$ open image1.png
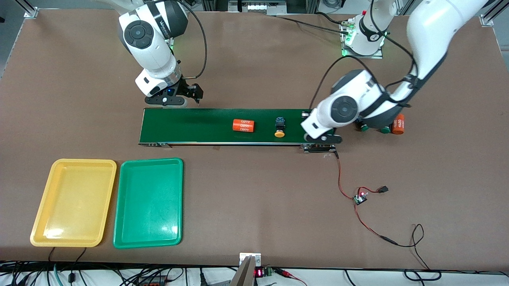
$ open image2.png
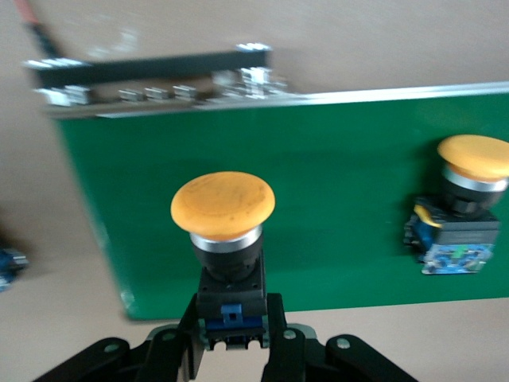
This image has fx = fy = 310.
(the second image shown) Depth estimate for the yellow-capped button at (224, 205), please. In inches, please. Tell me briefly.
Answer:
Somewhere near 4.5 inches.
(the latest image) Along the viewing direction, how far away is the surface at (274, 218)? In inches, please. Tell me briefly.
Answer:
Its depth is about 7.4 inches.
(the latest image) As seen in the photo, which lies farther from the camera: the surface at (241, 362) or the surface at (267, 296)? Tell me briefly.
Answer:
Farther: the surface at (241, 362)
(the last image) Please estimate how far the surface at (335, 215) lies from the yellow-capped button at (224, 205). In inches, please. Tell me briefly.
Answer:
3.7 inches or so.
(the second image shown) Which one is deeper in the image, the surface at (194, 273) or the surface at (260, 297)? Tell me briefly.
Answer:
The surface at (194, 273).
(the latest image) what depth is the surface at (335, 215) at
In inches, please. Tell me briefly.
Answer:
Estimated at 7.4 inches.
